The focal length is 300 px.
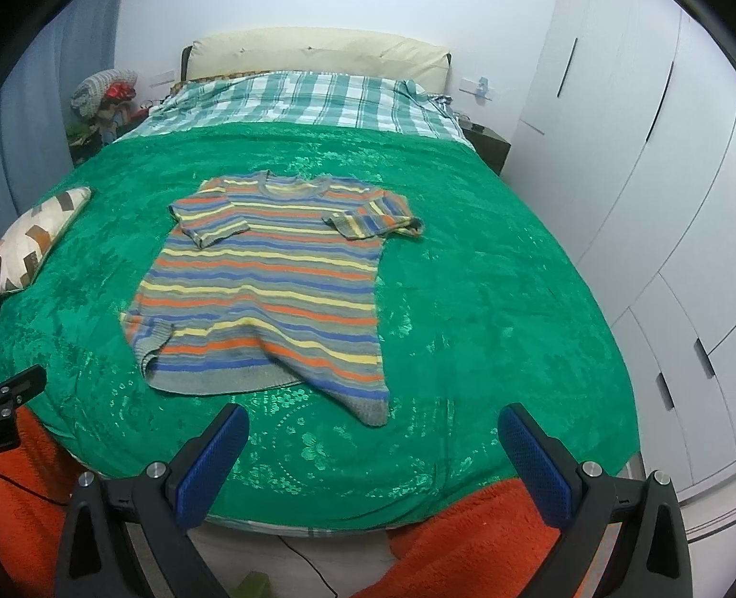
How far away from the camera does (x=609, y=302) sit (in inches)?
38.48

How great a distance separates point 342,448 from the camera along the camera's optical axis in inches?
10.77

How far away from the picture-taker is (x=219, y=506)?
0.766ft

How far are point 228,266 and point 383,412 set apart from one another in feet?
1.01

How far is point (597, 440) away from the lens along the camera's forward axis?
0.30 metres

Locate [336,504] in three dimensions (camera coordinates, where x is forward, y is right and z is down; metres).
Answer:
(0.258, -0.034, 0.217)

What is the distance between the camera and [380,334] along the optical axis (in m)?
0.36

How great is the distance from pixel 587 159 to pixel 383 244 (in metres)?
1.43

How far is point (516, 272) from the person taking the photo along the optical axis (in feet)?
1.65

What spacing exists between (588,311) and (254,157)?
0.88 metres

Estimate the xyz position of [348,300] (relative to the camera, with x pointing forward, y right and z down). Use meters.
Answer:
(0.393, -0.026, 0.003)

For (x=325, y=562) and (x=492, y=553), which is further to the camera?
(x=325, y=562)

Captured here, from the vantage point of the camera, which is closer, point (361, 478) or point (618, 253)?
point (361, 478)

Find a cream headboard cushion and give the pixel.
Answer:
(314, 52)

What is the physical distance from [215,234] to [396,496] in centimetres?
47.1

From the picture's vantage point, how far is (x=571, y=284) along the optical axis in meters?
0.50

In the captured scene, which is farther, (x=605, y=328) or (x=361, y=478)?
(x=605, y=328)

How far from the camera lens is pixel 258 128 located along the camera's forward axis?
93.5 centimetres
